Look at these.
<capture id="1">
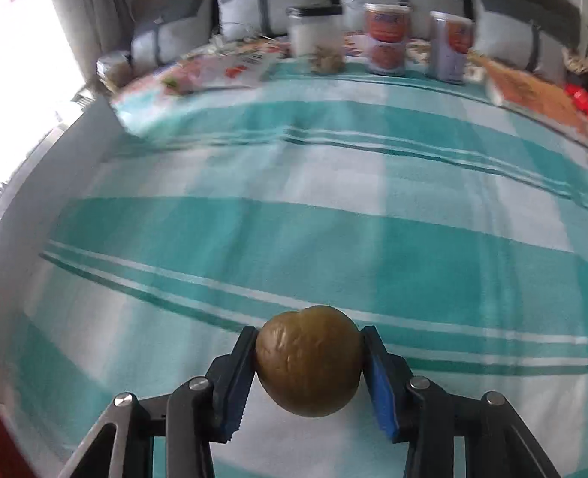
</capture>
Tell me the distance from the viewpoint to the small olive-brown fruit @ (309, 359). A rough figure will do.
0.09m or so.
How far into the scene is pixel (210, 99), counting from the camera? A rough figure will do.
0.35m or so.
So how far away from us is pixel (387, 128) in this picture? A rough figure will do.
I'd estimate 0.24m.
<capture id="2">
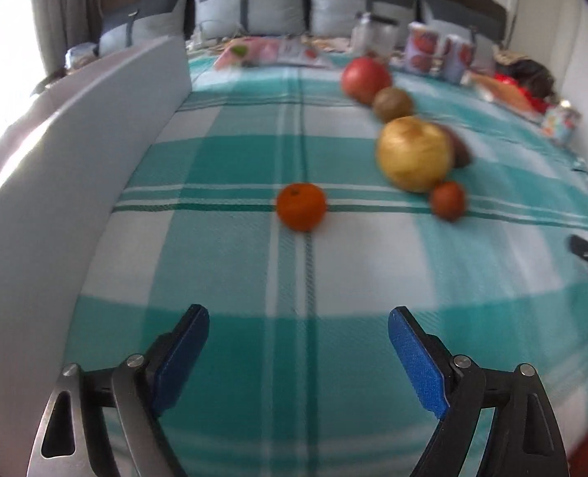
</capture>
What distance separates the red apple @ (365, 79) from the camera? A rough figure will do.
It's 0.25m away.
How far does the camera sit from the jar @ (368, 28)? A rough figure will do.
0.34m from the camera.
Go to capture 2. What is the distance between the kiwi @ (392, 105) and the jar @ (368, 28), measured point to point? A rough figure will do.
Approximately 0.27m.
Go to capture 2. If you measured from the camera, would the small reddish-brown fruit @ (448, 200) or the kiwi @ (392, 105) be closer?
The small reddish-brown fruit.
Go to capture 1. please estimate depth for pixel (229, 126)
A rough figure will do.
I'd estimate 0.29m.
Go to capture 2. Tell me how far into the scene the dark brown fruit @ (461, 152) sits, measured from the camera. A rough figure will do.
About 0.19m.
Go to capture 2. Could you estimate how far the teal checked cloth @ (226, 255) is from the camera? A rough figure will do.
0.16m, roughly.
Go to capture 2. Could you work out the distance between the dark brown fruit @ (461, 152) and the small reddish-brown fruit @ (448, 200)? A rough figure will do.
Approximately 0.08m.
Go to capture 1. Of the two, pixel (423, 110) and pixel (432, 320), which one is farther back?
Looks like pixel (423, 110).
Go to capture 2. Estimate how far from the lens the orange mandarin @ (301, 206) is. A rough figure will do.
It's 0.15m away.
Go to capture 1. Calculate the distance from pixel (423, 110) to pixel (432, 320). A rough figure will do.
0.25m or so.
